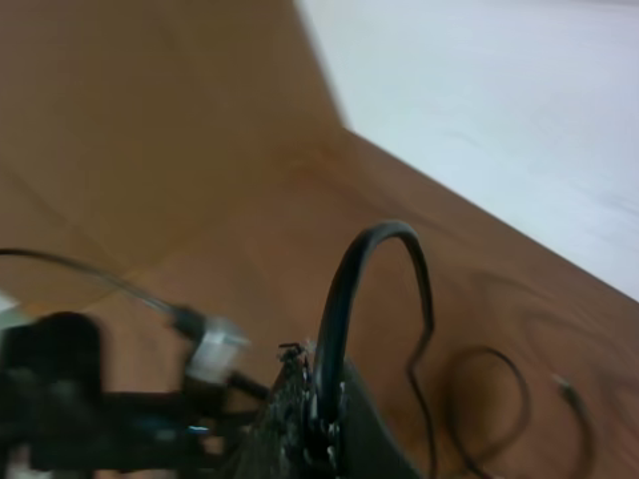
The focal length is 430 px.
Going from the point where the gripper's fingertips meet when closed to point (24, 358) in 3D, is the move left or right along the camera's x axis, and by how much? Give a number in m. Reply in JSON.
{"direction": "left", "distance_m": 0.182}

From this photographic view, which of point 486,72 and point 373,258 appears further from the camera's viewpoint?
point 373,258

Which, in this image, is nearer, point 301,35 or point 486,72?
point 486,72

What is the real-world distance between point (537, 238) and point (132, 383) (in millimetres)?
699

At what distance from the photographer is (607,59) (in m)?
0.374

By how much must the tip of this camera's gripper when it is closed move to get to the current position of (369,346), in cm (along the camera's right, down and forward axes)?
(7.4, 11.9, 52.7)

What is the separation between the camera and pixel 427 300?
63.6 centimetres

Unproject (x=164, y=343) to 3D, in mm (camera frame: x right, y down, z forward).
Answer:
(-282, 190, 779)

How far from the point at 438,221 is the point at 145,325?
582 millimetres

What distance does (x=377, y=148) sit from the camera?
931 mm

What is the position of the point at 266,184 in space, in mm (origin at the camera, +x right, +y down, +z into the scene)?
(-121, -127, 994)

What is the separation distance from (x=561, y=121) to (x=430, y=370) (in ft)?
1.094

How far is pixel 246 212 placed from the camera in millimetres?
951

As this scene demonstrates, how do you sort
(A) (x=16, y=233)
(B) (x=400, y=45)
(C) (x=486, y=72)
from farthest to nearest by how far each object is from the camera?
(A) (x=16, y=233), (B) (x=400, y=45), (C) (x=486, y=72)

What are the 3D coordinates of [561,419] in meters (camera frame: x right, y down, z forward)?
(0.264, 0.197, 0.477)

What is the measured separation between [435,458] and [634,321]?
0.285 metres

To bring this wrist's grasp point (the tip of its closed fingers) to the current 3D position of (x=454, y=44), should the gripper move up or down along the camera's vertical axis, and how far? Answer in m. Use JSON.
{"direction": "up", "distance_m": 0.274}

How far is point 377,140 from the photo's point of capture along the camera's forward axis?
0.915m

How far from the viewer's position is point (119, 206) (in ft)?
2.835

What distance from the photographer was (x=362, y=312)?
2.188ft

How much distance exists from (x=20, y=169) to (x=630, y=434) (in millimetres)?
959

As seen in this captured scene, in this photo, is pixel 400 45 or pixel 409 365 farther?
pixel 400 45

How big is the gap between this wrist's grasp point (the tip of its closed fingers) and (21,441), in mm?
292

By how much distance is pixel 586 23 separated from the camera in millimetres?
372

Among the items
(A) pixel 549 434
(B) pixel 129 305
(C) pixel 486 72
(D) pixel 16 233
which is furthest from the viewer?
(B) pixel 129 305

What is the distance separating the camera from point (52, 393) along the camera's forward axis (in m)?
0.265

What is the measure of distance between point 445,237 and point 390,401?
0.915 ft
